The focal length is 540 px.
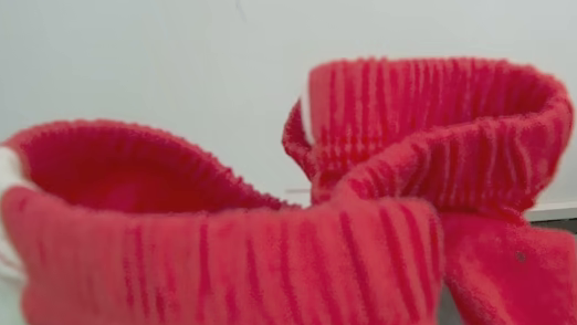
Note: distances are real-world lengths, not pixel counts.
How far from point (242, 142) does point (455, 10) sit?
29.2 centimetres

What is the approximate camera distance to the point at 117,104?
0.620 meters

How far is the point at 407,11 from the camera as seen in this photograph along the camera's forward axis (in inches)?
23.04

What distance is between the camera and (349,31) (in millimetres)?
594

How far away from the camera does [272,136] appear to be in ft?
2.181

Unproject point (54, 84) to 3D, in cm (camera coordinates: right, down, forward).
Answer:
(-24.2, -8.2, 59.7)

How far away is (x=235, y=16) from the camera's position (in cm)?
57.1

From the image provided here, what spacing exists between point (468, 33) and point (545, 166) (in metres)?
0.561

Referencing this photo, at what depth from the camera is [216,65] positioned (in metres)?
0.603

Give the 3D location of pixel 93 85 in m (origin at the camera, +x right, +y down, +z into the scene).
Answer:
(-0.205, -0.082, 0.603)

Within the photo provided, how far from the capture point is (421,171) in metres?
0.091

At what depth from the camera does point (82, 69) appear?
58.9cm

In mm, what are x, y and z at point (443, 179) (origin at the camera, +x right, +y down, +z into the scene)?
(27, 3, 93)

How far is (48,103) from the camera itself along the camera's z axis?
60.9 cm
